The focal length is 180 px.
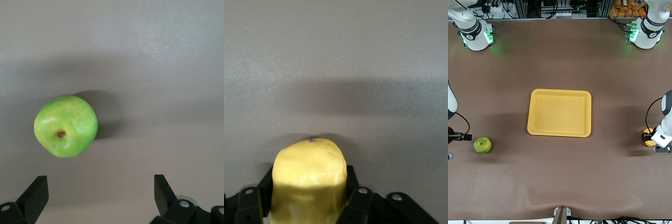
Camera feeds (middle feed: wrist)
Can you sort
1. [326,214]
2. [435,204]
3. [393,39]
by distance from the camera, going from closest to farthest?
[326,214] < [393,39] < [435,204]

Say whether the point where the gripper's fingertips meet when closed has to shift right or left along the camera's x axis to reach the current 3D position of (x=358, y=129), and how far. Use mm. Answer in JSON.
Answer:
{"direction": "right", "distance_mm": 40}

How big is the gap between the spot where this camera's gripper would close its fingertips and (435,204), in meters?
0.11

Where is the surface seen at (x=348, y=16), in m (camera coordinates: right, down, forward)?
(0.010, -0.075, 0.143)

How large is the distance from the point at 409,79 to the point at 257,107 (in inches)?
5.16

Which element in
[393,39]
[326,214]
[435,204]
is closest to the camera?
[326,214]

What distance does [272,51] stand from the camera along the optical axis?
147 mm

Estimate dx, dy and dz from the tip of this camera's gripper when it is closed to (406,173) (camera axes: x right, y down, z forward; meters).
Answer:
(0.084, -0.010, 0.001)

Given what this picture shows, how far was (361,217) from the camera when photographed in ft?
0.28

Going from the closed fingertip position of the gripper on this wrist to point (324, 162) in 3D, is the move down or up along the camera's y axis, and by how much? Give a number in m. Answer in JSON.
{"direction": "up", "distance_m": 0.028}

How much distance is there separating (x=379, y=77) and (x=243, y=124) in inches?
4.83

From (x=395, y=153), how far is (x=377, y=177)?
0.03m

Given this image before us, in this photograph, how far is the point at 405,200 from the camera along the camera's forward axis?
106 millimetres

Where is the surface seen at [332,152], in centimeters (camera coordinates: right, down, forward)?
(-0.2, 3.1, 13.6)

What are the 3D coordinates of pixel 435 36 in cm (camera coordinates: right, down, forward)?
(8.0, -6.2, 15.2)

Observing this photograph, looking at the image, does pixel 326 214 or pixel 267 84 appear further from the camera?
pixel 267 84

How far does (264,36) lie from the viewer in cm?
14.5

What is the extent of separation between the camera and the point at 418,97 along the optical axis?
157 millimetres

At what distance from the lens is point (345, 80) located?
15.0 cm

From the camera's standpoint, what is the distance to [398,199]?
10.7 cm

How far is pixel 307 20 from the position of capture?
0.14 metres

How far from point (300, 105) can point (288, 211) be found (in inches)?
3.18

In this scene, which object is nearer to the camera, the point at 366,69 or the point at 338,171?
the point at 338,171

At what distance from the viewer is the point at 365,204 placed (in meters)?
0.10

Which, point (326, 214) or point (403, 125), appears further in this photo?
point (403, 125)

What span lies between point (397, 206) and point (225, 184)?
0.486 feet

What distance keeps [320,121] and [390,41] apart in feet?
0.28
